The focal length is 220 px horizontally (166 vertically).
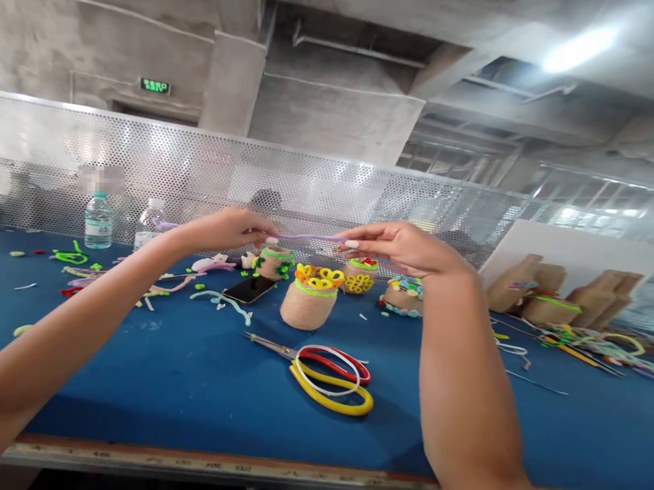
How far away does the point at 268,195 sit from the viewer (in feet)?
2.20

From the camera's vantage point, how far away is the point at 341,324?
0.49 metres

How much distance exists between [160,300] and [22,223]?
0.66m

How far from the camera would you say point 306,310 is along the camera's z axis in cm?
38.7

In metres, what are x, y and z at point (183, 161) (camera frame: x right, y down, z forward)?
(-0.416, -0.335, 0.557)

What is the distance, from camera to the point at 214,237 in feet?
0.65

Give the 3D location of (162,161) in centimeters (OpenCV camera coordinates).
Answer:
(-47.7, -33.4, 53.8)

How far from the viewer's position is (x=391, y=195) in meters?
0.80

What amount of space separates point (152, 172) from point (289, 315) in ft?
2.17

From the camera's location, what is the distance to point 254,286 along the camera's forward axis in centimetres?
63.1

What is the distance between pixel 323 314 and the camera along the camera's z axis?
1.352 ft

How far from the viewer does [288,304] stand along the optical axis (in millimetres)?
412

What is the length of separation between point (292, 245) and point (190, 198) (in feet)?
1.31

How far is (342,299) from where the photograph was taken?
646 millimetres

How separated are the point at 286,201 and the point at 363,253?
45.9 cm

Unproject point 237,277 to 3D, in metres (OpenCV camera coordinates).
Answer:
(-0.246, 0.120, 0.563)

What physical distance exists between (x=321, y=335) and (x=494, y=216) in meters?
0.82

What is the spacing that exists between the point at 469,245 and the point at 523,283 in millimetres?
208
